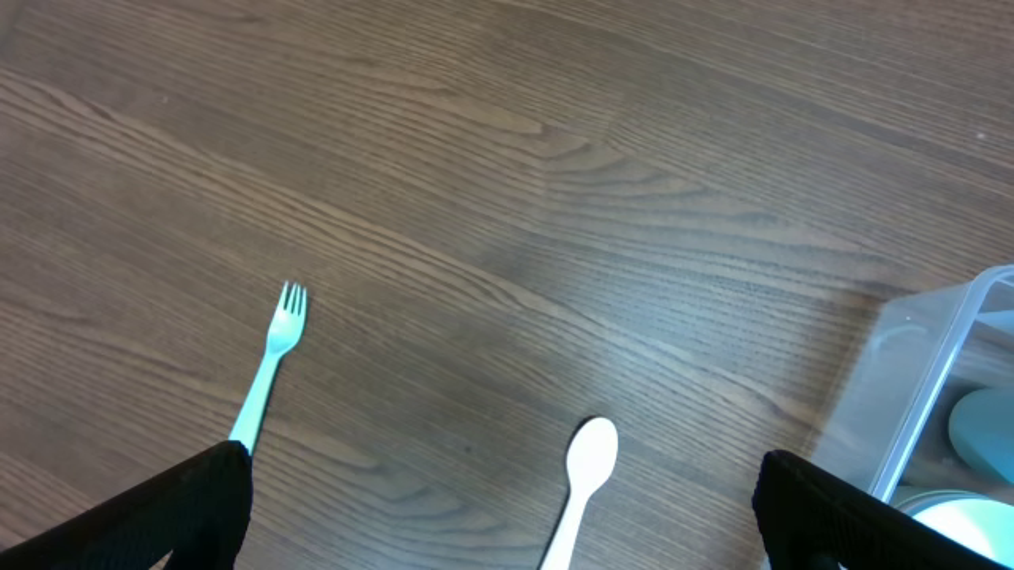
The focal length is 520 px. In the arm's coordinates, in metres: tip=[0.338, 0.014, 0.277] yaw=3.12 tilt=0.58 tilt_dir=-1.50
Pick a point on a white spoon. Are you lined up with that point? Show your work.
White spoon: at (593, 450)
Going straight down, the gripper lands at: (531, 379)
Error right in the picture ≈ 0.043 m
Error up in the picture ≈ -0.049 m
Picture right, in the arm's axes = (cos(yaw), sin(yaw)) = (cos(3.12), sin(3.12)) = (-1.000, 0.022)
Picture up, in the arm's axes = (-sin(yaw), cos(yaw)) = (-0.022, -1.000)
Move = error right * picture right + error up * picture up = 0.043 * (-1.000, 0.022) + (-0.049) * (-0.022, -1.000) = (-0.042, 0.050) m
Goal = tip + move = (0.338, 0.014) + (-0.042, 0.050) = (0.296, 0.064) m
Length of the move = sqrt((-0.042)^2 + 0.050^2) = 0.065 m
Lined up (within 0.02 m)? 0.065 >= 0.02, so no
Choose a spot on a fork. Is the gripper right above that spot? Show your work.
Fork: at (290, 311)
Going straight down, the gripper lands at: (531, 379)
Error right in the picture ≈ -0.183 m
Error up in the picture ≈ 0.049 m
Picture right, in the arm's axes = (cos(yaw), sin(yaw)) = (cos(3.12), sin(3.12)) = (-1.000, 0.022)
Picture up, in the arm's axes = (-sin(yaw), cos(yaw)) = (-0.022, -1.000)
Move = error right * picture right + error up * picture up = -0.183 * (-1.000, 0.022) + 0.049 * (-0.022, -1.000) = (0.182, -0.053) m
Goal = tip + move = (0.338, 0.014) + (0.182, -0.053) = (0.520, -0.039) m
Length of the move = sqrt(0.182^2 + (-0.053)^2) = 0.190 m
Lined up (within 0.02 m)? 0.190 >= 0.02, so no
